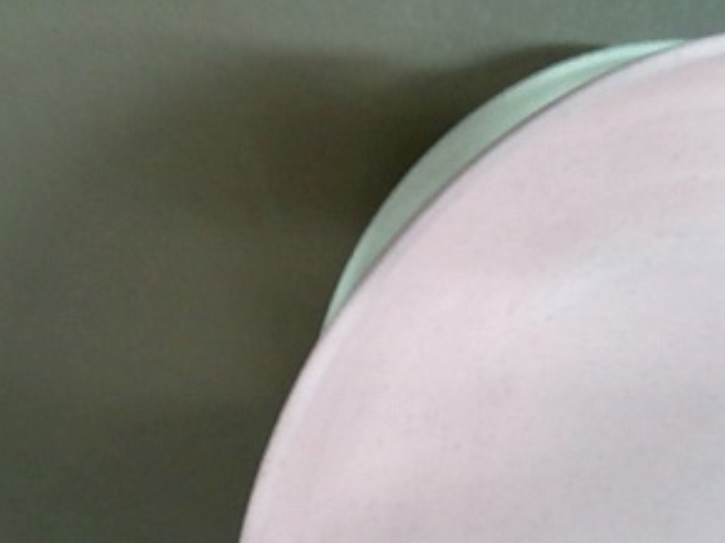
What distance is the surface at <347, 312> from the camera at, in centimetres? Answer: approximately 15.4 cm
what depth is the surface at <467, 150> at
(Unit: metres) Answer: approximately 0.227 m
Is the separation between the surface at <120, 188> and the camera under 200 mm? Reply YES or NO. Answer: NO
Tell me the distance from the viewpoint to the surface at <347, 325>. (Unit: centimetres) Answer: approximately 15.6 cm
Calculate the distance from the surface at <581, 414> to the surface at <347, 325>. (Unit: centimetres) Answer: approximately 6.7 cm
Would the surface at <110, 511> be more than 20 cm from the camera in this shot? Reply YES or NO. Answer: YES
